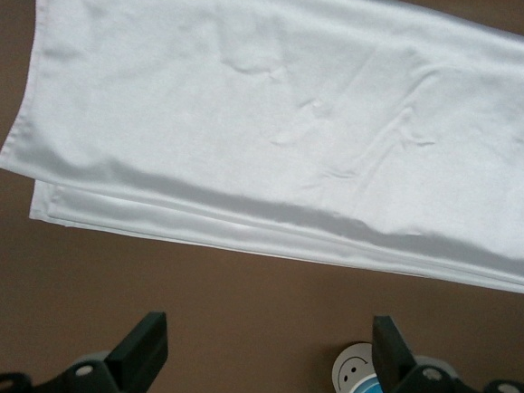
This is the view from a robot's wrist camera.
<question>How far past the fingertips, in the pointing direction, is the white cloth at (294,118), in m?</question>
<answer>Looks like 0.308 m.</answer>
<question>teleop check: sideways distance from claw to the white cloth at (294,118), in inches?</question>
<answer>About 0.5 in right.</answer>
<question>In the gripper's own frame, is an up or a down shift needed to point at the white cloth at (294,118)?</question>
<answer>It's up.</answer>
